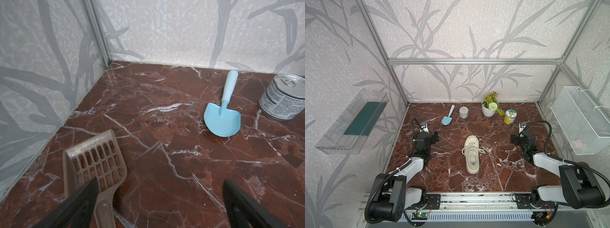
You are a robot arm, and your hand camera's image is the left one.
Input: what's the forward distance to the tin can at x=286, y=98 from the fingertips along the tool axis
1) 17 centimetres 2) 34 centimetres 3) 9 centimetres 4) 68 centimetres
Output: 1
